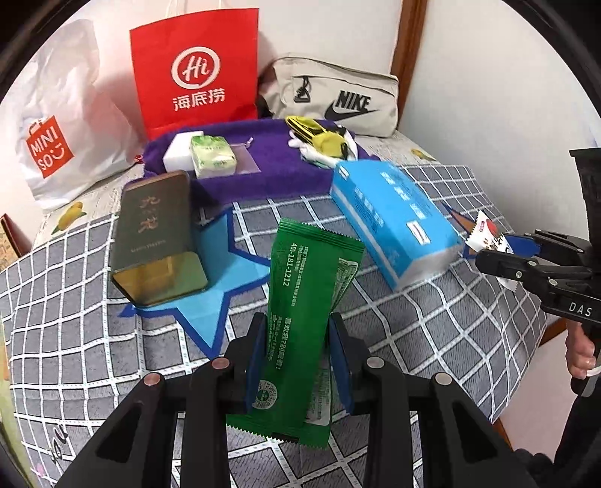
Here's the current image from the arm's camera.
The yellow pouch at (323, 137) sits 0.30 meters from the camera.
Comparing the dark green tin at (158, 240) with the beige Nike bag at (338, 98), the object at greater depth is the beige Nike bag.
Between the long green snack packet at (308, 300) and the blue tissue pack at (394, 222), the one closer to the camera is the long green snack packet.
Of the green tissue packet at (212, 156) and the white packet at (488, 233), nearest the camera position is the white packet.
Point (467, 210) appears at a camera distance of 0.34 meters.
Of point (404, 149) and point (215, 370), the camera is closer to point (215, 370).
